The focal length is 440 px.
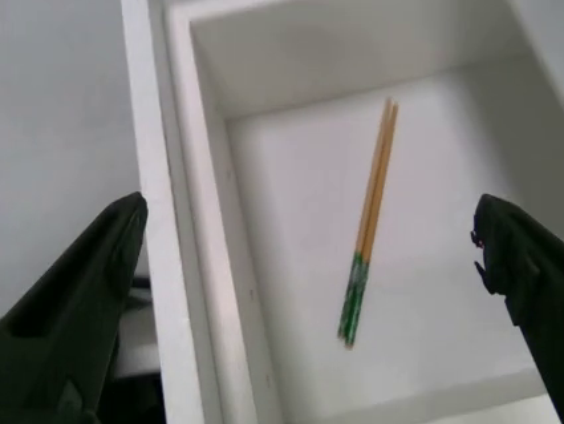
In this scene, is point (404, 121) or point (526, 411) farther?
point (404, 121)

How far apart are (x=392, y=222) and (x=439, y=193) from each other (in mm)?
53

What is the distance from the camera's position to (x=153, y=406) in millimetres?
512

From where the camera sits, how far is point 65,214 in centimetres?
86.5

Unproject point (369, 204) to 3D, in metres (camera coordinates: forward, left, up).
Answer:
(0.393, -0.079, 0.007)

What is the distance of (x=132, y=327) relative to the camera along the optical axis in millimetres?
529

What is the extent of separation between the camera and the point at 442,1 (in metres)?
0.351

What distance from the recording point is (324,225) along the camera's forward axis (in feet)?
1.311

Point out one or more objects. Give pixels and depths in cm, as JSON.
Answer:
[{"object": "open white drawer", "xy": [174, 245], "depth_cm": 21.7}]

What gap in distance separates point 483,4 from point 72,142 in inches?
32.89

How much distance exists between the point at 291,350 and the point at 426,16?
304 millimetres

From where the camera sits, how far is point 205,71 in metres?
0.345

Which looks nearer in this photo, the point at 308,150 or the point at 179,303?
the point at 179,303

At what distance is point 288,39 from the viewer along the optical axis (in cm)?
36.1

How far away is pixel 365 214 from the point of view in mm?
392

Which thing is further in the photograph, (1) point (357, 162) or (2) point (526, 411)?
(1) point (357, 162)

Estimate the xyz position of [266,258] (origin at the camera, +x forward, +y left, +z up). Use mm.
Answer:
(399, 15, -43)
